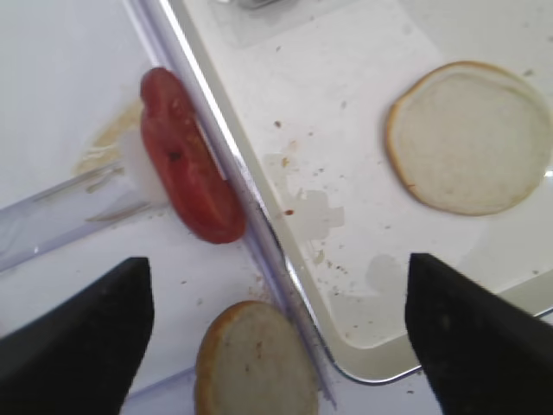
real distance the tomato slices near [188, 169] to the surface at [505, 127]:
19 centimetres
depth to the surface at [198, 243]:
26 centimetres
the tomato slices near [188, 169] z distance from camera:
20 centimetres
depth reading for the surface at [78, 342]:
8 centimetres
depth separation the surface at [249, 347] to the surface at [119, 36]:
4 centimetres
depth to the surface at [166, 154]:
20 centimetres
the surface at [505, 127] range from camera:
26 centimetres
